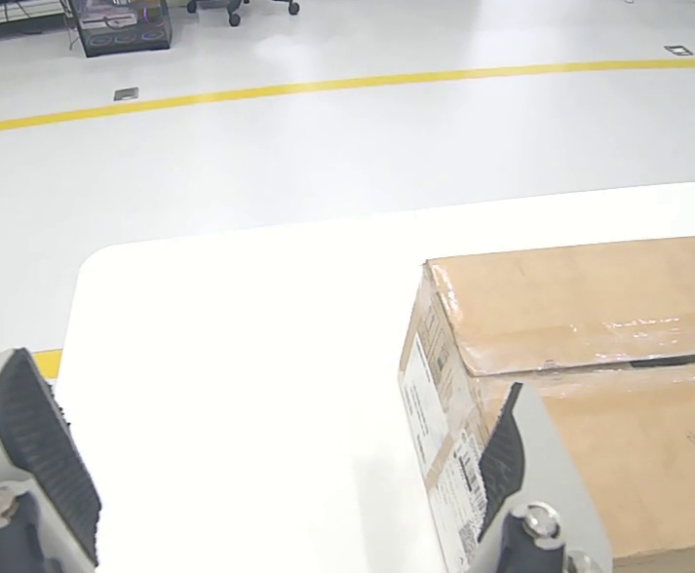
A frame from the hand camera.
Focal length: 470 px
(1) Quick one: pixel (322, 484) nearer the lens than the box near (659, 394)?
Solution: nope
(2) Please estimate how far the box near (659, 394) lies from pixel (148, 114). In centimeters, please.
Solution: 227.5 cm
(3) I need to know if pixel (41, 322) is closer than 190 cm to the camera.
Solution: yep
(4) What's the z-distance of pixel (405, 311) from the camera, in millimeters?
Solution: 580 mm
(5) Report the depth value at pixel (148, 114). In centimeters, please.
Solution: 212.4 cm
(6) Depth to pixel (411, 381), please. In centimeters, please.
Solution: 44.9 cm
